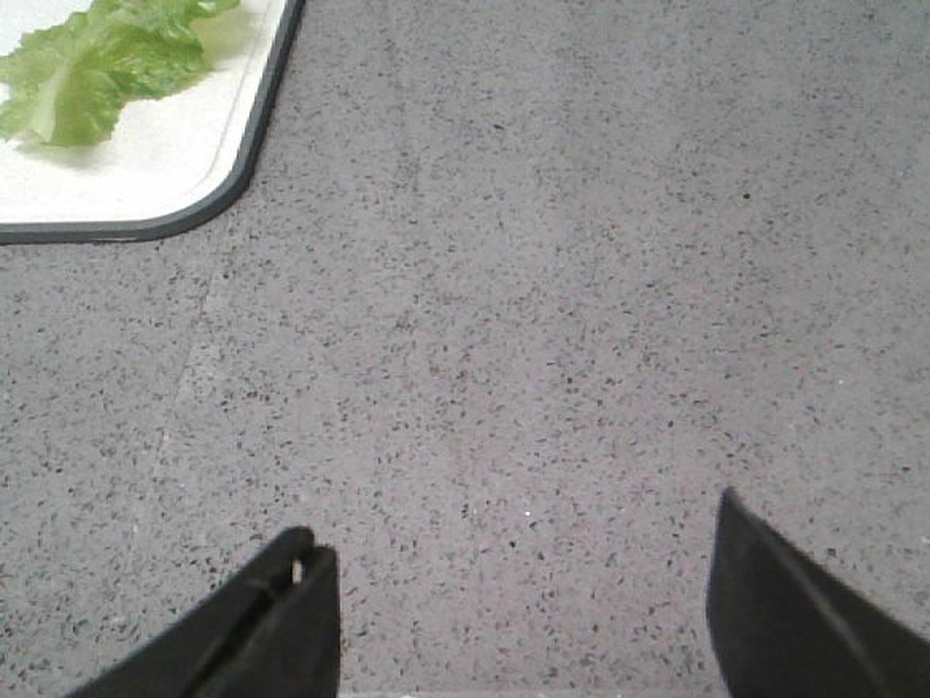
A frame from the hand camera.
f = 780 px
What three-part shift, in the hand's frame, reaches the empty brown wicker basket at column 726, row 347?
I can't tell, because I don't see any empty brown wicker basket.
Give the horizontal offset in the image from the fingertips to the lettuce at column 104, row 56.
From here, 8.3 inches to the left.
